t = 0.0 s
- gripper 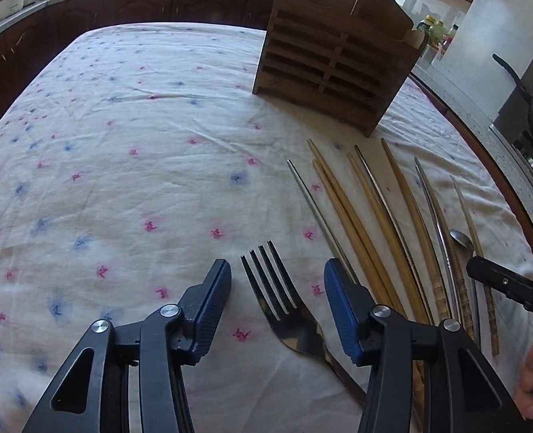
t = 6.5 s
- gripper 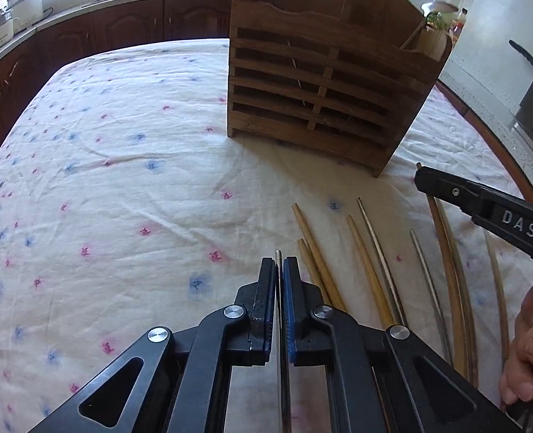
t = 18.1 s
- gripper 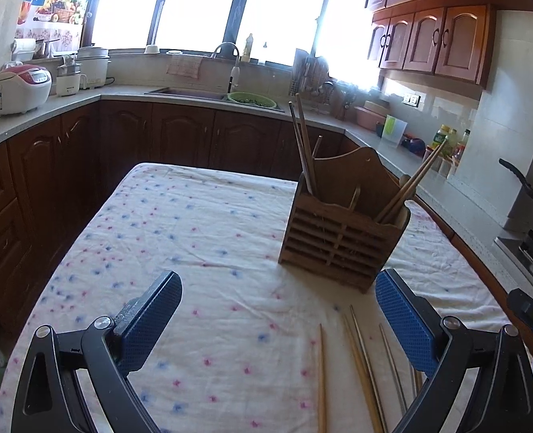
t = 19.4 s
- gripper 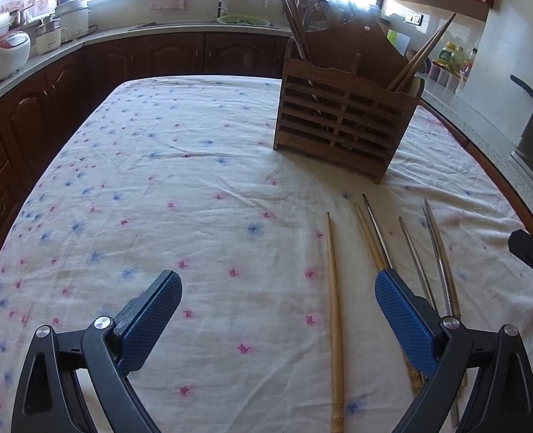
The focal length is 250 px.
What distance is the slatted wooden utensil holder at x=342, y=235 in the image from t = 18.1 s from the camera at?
I'd estimate 11.9 in.

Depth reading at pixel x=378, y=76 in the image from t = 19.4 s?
9.4 in or so.

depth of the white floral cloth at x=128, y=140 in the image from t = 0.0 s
Roughly 6.3 in from the viewpoint.

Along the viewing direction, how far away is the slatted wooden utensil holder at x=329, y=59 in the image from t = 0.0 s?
The slatted wooden utensil holder at x=329, y=59 in the image from t = 0.0 s sits about 7.7 in away.

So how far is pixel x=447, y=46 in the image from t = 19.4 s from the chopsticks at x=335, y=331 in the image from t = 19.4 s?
That's roughly 56.5 in.

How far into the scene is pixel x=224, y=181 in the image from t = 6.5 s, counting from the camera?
Looks like 6.9 in.

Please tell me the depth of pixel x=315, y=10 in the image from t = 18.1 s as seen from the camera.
About 56.1 in from the camera.

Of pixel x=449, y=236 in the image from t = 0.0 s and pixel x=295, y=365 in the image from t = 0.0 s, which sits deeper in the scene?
I'd go with pixel x=449, y=236 in the image from t = 0.0 s.

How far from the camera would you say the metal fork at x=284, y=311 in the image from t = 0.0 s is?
Approximately 4.8 in.

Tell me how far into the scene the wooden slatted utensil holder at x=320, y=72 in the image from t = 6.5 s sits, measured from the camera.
5.6 in or so.

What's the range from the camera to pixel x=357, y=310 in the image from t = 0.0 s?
Roughly 3.1 in.

